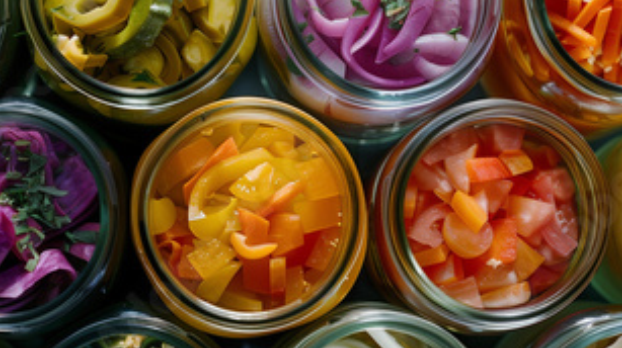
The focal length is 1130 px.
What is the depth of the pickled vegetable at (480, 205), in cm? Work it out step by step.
Opposite edges: (492, 124), (492, 309)
Physical span ~ 7.0 cm
Span in pixels = 309 - 124 = 185 px
Distance = focal length * physical span / span in pixels = 1130 * 7.0 / 185 = 42.8 cm
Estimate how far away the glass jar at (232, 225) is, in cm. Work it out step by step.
Opposite edges: (247, 96), (247, 339)
Physical span ~ 9.0 cm
Span in pixels = 339 - 96 = 243 px
Distance = focal length * physical span / span in pixels = 1130 * 9.0 / 243 = 41.9 cm
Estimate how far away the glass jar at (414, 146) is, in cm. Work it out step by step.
Opposite edges: (369, 216), (608, 216)
Physical span ~ 8.9 cm
Span in pixels = 608 - 369 = 239 px
Distance = focal length * physical span / span in pixels = 1130 * 8.9 / 239 = 42.1 cm
